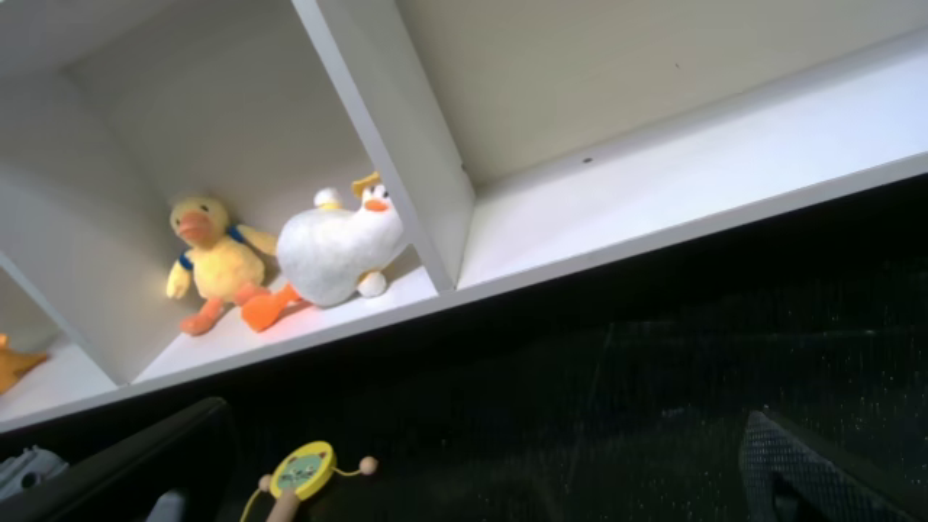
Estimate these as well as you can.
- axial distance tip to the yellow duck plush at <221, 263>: 321 mm
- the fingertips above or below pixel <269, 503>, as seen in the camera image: above
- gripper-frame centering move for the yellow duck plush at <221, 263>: 234 mm to the left and 134 mm down
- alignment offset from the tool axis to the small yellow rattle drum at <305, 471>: 116 mm to the left and 215 mm down
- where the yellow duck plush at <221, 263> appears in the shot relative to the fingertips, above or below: above
